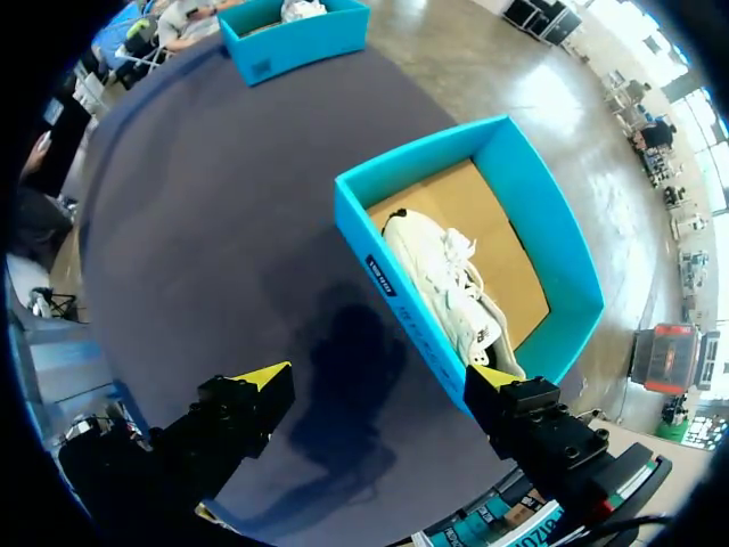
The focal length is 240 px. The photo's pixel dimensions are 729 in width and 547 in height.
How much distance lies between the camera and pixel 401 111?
1.287 ft

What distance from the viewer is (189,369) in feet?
0.95

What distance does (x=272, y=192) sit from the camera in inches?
13.38

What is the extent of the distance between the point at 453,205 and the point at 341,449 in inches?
18.07

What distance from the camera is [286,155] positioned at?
348 millimetres

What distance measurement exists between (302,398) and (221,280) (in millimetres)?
222

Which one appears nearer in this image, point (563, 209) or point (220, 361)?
point (563, 209)

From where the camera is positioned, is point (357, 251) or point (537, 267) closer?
point (357, 251)

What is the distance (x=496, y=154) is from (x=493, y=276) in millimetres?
217

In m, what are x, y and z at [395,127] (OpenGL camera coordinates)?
(0.028, 0.289, -0.386)

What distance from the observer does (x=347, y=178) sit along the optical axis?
0.22 meters

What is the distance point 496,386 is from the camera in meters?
0.08

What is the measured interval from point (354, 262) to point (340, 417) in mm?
246

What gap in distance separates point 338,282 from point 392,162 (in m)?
0.18

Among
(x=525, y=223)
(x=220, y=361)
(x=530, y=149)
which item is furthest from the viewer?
(x=525, y=223)

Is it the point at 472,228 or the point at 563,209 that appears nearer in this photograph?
the point at 563,209

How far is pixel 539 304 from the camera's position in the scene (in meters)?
0.41

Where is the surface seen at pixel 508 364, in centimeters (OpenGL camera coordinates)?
(17.9, -11.8, -28.9)

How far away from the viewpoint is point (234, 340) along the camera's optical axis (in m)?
0.31

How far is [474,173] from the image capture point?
398 millimetres

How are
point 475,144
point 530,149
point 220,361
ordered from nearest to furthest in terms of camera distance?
point 530,149 < point 220,361 < point 475,144

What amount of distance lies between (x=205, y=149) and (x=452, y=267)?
1.602 ft

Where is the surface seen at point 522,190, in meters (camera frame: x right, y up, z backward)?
(0.242, 0.153, -0.339)
